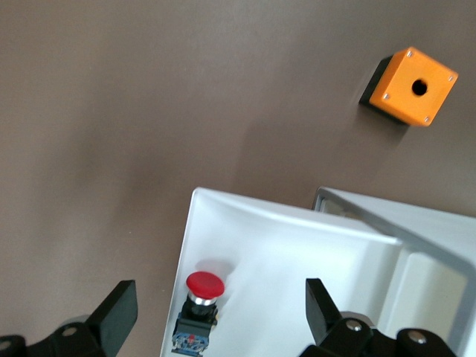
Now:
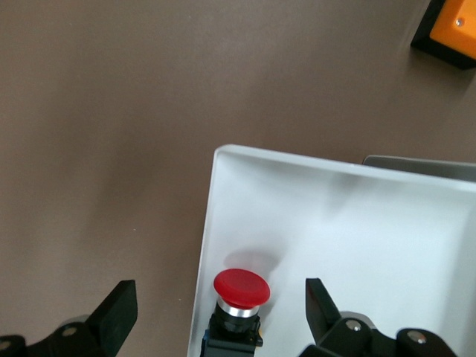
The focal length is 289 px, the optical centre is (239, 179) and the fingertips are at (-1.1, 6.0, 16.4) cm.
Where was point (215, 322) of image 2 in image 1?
[185, 307]
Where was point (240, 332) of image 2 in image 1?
[202, 315]
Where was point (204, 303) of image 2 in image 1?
[179, 294]
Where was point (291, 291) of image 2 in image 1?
[242, 289]
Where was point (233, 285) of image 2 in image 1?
[200, 283]
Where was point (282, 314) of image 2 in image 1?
[235, 305]
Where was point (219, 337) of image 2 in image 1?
[187, 317]
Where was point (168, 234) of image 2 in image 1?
[156, 238]
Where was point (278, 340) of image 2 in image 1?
[230, 322]
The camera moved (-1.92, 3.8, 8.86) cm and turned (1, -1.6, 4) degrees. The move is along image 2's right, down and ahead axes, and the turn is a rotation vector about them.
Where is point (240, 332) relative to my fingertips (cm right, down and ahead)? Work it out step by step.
In image 1: (202, 315)
Lens distortion: small
Corrected for the turn = (202, 315) rotated by (-1, 1.6, -4) degrees = (220, 323)
Disparity in x = 220 − 240 = -20 px
Pixels from centre = 220 − 239 = -19 px
Depth = (focal length × move right − pixels from centre × move ahead) ÷ disparity = (289 × (-1.92) − (-19) × 8.86) ÷ (-20) = (-554.88 − (-168.34)) ÷ (-20) = -386.54 ÷ (-20) = 19.3 cm
Right of the camera = (x − centre x) × depth ÷ focal length = (240 − 239) × 19.3 ÷ 289 = 0.1 cm
Down from the camera = (y − centre y) × depth ÷ focal length = (332 − 179) × 19.3 ÷ 289 = 10.2 cm
Offset = (right, down, depth) − fingertips = (0.1, 10.2, 19.3) − (-1.1, 6.0, 16.4) = (1.2, 4.2, 2.9) cm
Between the fingers? no
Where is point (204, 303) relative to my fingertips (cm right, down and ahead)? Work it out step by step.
In image 1: (179, 294)
Lens distortion: small
Corrected for the turn = (179, 294) rotated by (-1, 1.6, -4) degrees = (195, 303)
Disparity in x = 195 − 204 = -9 px, too small to triangulate
Depth by eye ≈ 20.6 cm
Right of the camera = (x − centre x) × depth ÷ focal length = (204 − 239) × 20.6 ÷ 289 = -2.5 cm
Down from the camera = (y − centre y) × depth ÷ focal length = (303 − 179) × 20.6 ÷ 289 = 8.8 cm
Offset = (right, down, depth) − fingertips = (-2.5, 8.8, 20.6) − (-1.1, 6.0, 16.4) = (-1.4, 2.8, 4.2) cm
Between the fingers? no
